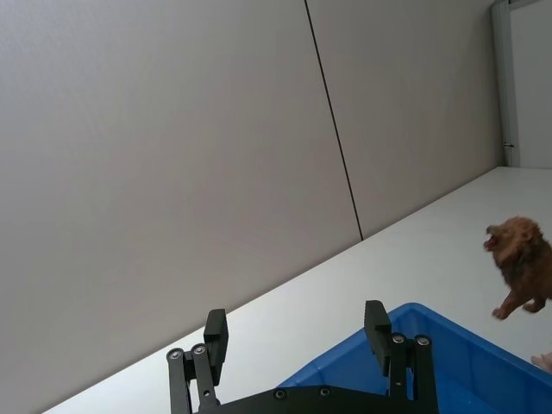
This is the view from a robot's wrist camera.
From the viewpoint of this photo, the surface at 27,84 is 40.0 centimeters away.
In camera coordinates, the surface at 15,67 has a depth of 39.3 centimeters.
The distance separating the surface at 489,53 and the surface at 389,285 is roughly 57.7 centimeters.
